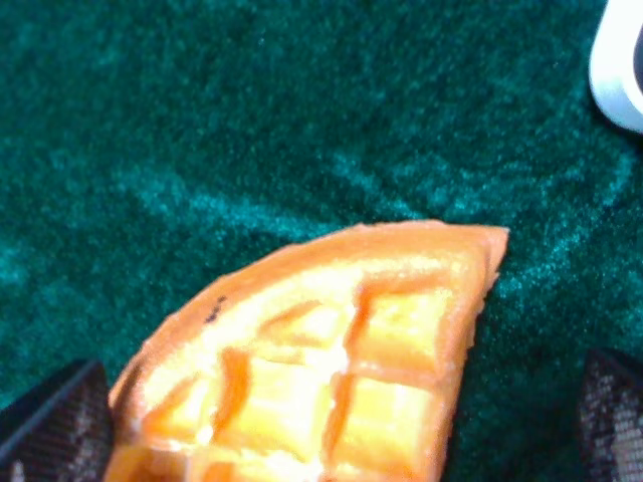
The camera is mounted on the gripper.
Q: What's the camera depth reading for the point at (308, 328) in m?
A: 0.12 m
Q: How far are the point at (408, 444) and the wedge at (332, 351) from each other in m?
A: 0.02 m
Q: Estimate how far from the lens the wedge at (332, 351) is. In m, please.
A: 0.12 m
Q: Tell me if the point at (408, 444) is farther away than the point at (441, 24). (Y/N)
A: N
Q: How far from the camera would you say the point at (533, 74) is in m?
A: 0.15 m
Q: What's the length of the vector from the point at (27, 60) to the point at (441, 24) in m?
A: 0.10 m
Q: what depth is the point at (449, 145) at
In m, please.
A: 0.15 m
